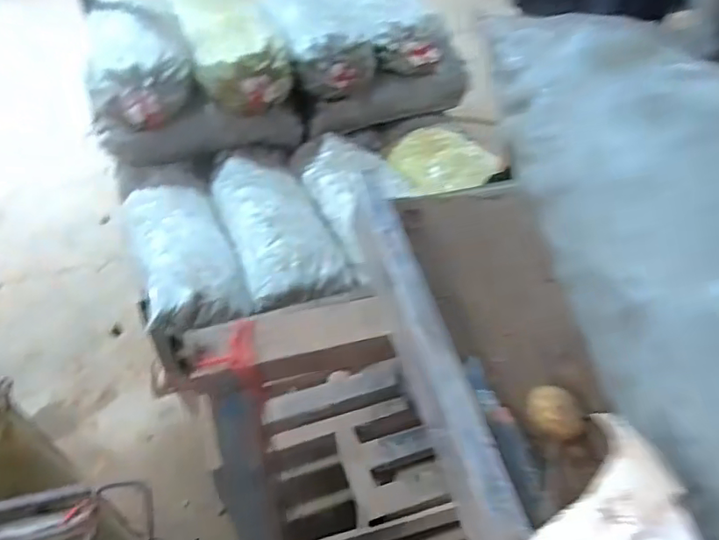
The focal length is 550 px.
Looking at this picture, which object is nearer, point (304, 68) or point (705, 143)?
point (705, 143)

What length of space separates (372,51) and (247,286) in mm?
887

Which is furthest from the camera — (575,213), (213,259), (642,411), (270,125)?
(270,125)

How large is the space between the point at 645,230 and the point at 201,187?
1482mm

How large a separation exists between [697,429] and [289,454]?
1.058 metres

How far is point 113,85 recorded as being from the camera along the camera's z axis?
158.0cm

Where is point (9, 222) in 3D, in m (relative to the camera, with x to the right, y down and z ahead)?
(-1.346, -0.184, 2.127)

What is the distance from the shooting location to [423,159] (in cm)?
180.3

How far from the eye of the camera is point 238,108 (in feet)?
5.750

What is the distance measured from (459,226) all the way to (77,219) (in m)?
1.834

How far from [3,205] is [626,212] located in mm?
2294

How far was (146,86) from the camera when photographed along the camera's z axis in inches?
63.15

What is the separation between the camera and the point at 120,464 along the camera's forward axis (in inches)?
57.17

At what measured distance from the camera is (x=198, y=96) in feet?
5.574

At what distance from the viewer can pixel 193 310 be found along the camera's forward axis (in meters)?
1.400

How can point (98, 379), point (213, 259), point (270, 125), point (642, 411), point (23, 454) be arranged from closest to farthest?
point (642, 411)
point (23, 454)
point (213, 259)
point (98, 379)
point (270, 125)

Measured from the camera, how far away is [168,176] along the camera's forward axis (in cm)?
171.0

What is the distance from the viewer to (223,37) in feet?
5.496

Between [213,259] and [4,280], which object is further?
[4,280]

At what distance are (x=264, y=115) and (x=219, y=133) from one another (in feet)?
0.513

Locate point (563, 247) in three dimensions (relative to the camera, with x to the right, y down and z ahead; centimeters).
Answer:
(18.8, -2.1, 51.1)

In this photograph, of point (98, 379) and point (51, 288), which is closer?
point (98, 379)

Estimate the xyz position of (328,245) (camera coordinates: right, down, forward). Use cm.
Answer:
(-8.8, -7.1, 156.4)
